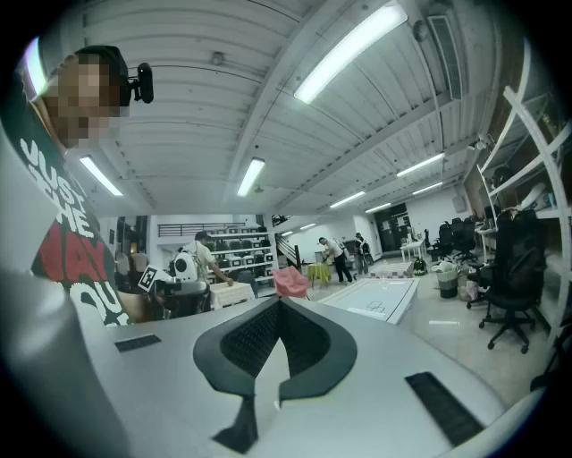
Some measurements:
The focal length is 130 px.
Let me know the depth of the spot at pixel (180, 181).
2.40 m
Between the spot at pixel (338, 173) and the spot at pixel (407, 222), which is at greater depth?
The spot at pixel (407, 222)
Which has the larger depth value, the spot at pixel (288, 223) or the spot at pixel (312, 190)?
The spot at pixel (288, 223)
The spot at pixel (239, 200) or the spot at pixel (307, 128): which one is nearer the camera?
The spot at pixel (307, 128)
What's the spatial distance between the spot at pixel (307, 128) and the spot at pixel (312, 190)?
2.35 m
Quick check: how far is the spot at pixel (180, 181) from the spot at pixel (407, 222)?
8.03 m
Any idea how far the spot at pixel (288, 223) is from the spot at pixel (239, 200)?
2.53 m
